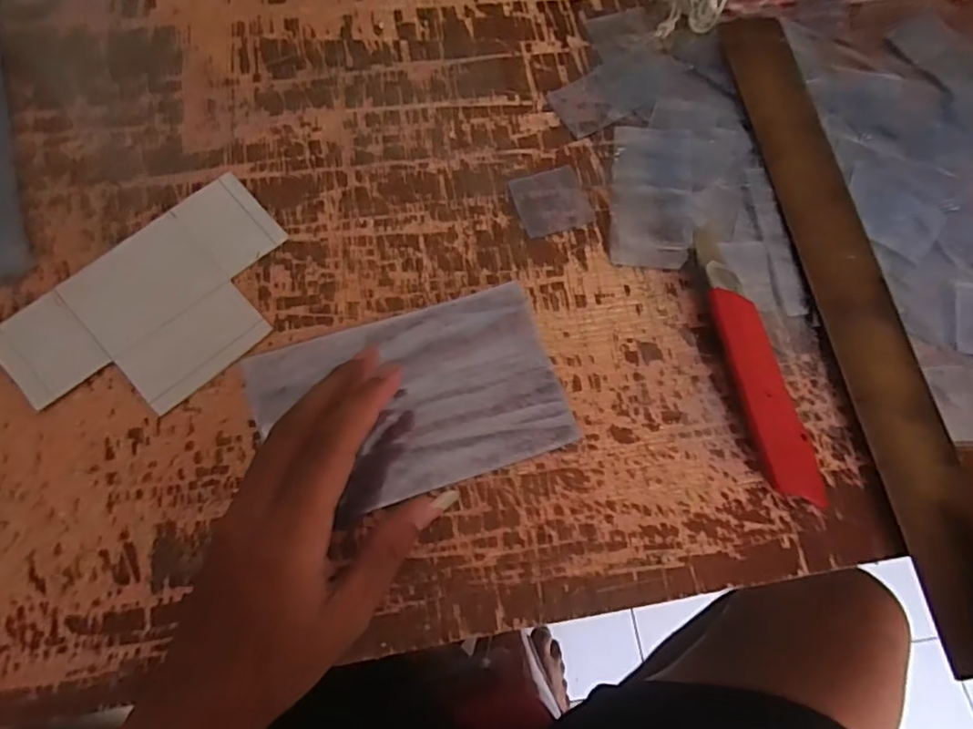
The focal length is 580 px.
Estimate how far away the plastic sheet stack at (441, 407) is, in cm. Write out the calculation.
Edges: (259, 433), (537, 330)
Real span: about 17.0 cm
Apparent span = sqrt((537 - 259)^2 + (433 - 330)^2) = 296 px
Distance = focal length * real span / apparent span = 580 * 17.0 / 296 = 33.3 cm
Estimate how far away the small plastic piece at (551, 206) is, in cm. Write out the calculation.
Edges: (517, 212), (586, 194)
Real span: about 4.8 cm
Apparent span = sqrt((586 - 517)^2 + (212 - 194)^2) = 71 px
Distance = focal length * real span / apparent span = 580 * 4.8 / 71 = 39.2 cm
